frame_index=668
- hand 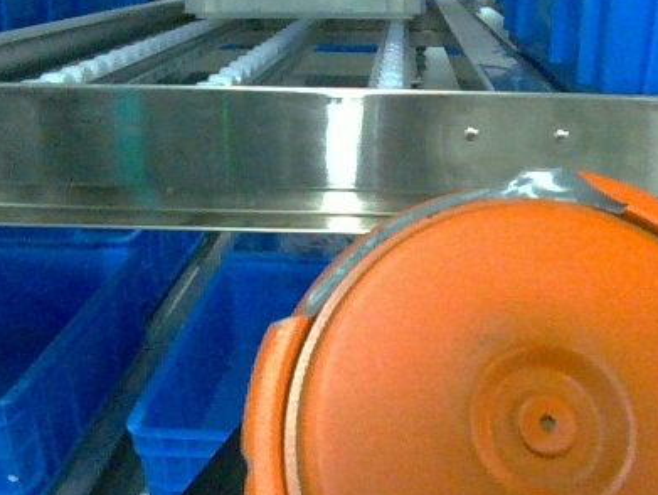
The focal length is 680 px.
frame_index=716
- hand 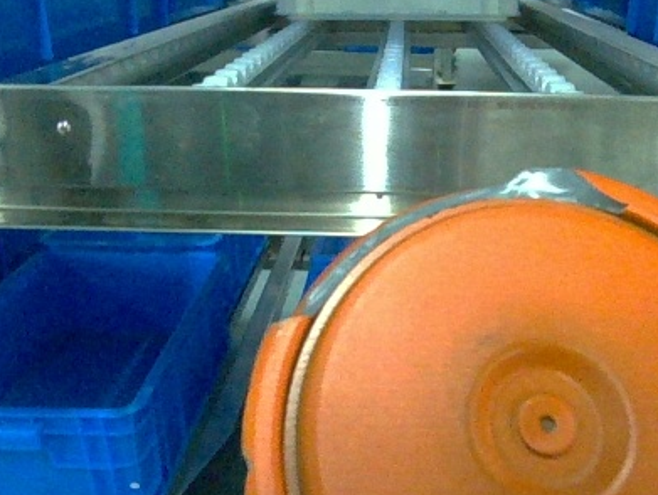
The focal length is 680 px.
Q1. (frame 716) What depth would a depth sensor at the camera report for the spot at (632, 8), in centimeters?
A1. About 76.1 cm.

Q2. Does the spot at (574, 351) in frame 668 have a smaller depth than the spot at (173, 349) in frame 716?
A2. Yes.

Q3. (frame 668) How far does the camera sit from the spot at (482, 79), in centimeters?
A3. About 45.6 cm.

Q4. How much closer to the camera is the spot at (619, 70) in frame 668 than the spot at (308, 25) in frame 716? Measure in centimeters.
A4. 59.9 cm.

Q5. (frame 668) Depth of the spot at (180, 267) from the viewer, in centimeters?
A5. About 138.8 cm.

